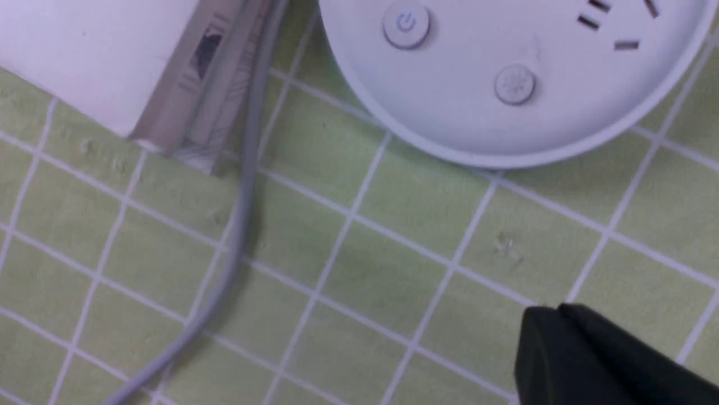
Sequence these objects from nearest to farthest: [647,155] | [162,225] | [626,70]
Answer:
[626,70], [647,155], [162,225]

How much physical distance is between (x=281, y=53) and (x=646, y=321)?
18.6 cm

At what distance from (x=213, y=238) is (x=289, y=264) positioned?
0.118ft

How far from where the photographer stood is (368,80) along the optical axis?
0.599ft

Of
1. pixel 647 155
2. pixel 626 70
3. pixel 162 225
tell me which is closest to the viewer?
pixel 626 70

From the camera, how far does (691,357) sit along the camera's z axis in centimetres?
20.8

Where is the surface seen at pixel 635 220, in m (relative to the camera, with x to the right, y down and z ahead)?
(0.106, 0.004, 0.205)

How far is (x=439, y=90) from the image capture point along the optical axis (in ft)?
0.58

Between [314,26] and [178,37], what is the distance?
0.186 feet

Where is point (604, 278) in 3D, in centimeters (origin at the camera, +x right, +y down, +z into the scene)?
(9.6, 2.7, 20.9)

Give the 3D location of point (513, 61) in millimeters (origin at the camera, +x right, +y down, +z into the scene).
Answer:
(48, -51, 173)

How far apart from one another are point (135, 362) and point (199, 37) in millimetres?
152

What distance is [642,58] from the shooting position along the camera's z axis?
16.8 cm

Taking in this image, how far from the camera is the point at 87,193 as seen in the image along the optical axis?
0.770 feet

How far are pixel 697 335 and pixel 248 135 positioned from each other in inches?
7.98

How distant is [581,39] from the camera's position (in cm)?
17.0

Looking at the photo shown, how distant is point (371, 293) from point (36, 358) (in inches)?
6.64

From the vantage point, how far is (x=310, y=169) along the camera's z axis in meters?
0.22

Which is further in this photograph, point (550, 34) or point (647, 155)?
point (647, 155)

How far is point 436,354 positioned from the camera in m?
0.22

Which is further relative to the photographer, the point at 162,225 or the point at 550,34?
the point at 162,225

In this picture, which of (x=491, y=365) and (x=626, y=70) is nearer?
(x=626, y=70)

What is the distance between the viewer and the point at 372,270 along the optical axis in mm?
221
